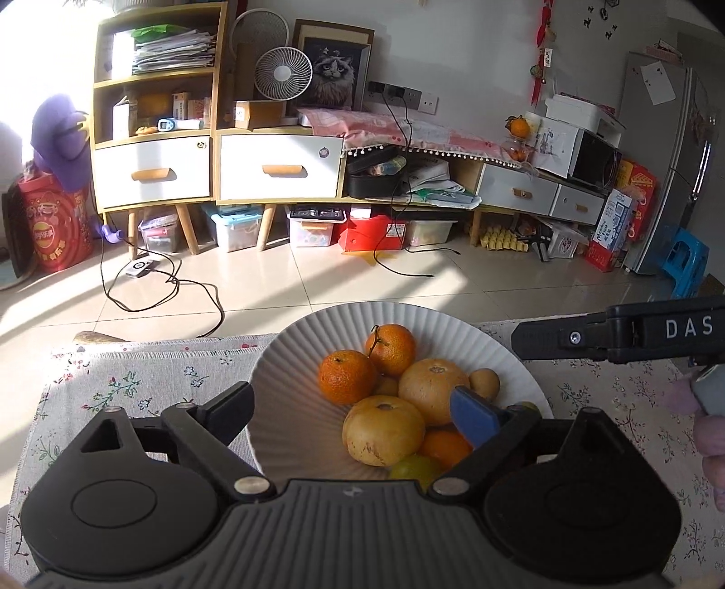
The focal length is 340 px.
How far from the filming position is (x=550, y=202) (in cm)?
125.1

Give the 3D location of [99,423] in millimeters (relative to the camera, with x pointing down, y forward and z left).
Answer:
(33, 73, 73)

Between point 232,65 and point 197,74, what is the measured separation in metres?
0.140

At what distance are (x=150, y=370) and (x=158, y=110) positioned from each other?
3.079ft

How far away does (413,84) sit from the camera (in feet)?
3.501

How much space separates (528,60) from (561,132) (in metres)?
0.384

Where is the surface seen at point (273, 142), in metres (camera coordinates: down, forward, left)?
(-0.459, 0.832, 0.214)

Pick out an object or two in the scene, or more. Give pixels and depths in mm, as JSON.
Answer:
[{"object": "floral tablecloth", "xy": [136, 381], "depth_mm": 212}, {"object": "white ribbed bowl", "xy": [290, 363], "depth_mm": 218}]

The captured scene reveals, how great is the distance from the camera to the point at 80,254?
0.855 meters

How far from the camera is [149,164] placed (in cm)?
74.0

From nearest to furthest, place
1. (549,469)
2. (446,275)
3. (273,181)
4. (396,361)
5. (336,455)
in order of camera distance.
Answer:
(549,469), (336,455), (396,361), (273,181), (446,275)

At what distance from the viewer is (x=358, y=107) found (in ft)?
3.471

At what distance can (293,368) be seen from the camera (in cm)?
21.7

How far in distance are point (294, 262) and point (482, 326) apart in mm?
778

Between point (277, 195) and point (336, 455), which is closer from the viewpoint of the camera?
point (336, 455)

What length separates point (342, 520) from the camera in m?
0.052

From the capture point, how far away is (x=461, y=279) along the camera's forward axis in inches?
42.71

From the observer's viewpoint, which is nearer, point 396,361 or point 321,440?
point 321,440
